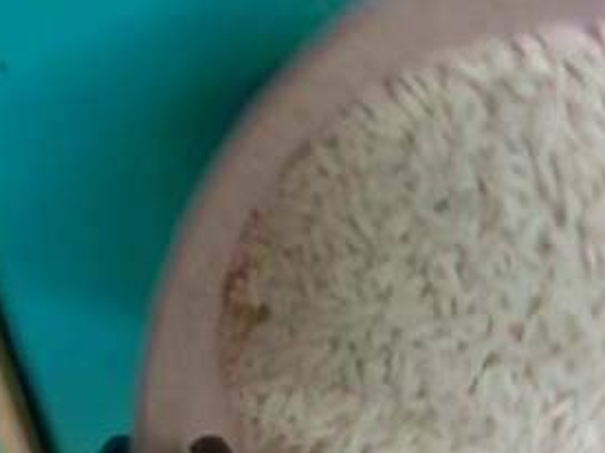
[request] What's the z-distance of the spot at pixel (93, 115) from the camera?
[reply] about 11.4 cm
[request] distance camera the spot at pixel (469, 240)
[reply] about 11.6 cm
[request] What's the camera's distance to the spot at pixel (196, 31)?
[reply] about 11.3 cm
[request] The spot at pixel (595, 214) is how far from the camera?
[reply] about 11.7 cm
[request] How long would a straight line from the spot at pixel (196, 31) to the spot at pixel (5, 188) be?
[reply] about 4.2 cm
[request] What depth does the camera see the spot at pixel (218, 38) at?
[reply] about 11.4 cm
